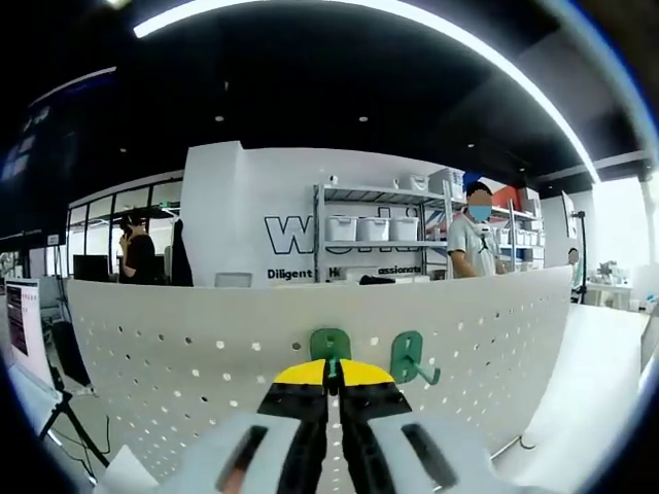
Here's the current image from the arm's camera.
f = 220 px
Give me the range from the camera to the person seen at (474, 243). Reply in plain English.
The person seen at (474, 243) lies at roughly 1.32 m from the camera.

Estimate the camera's range to point (356, 249). Reply in plain English.
From where the picture was taken, point (356, 249) is about 2.81 m away.

What's the z-distance of point (250, 195) from the camera? Reply in plain English.
The camera's distance to point (250, 195) comes out to 2.53 m.

What's the distance between the white perforated mounting plate seen at (206, 340) and the green hook seen at (330, 345)? Reply in plain English.
The actual distance between the white perforated mounting plate seen at (206, 340) and the green hook seen at (330, 345) is close to 0.08 m.

If you measured from the camera, how much farther would point (194, 198) be than the white perforated mounting plate seen at (206, 340)? Reply in plain English.
Measured from the camera, point (194, 198) sits behind the white perforated mounting plate seen at (206, 340) by 2.09 m.

